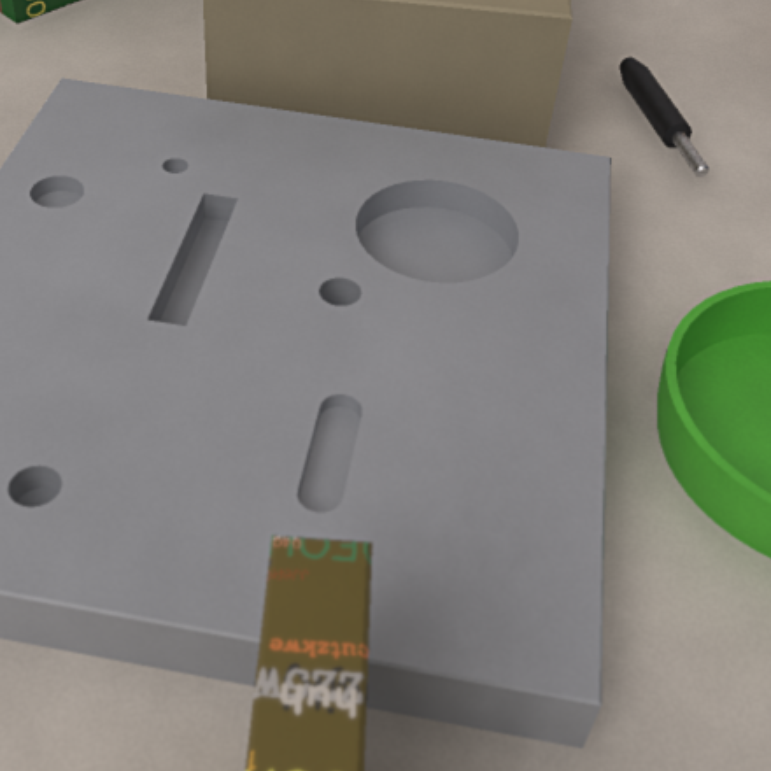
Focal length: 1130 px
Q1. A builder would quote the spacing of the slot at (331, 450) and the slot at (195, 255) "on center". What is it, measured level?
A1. 6.5 cm

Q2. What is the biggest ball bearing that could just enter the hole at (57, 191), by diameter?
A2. 1.3 cm

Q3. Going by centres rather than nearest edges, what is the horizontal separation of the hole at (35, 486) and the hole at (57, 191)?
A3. 9.1 cm

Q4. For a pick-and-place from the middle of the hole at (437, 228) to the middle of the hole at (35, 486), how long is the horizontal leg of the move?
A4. 11.4 cm

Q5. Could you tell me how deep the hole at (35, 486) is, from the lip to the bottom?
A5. 0.7 cm

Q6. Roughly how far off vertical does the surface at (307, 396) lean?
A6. 90 degrees

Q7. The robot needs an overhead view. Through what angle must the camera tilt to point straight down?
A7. 44 degrees

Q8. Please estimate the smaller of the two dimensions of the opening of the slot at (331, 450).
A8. 0.9 cm

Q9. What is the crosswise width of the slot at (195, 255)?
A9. 0.9 cm

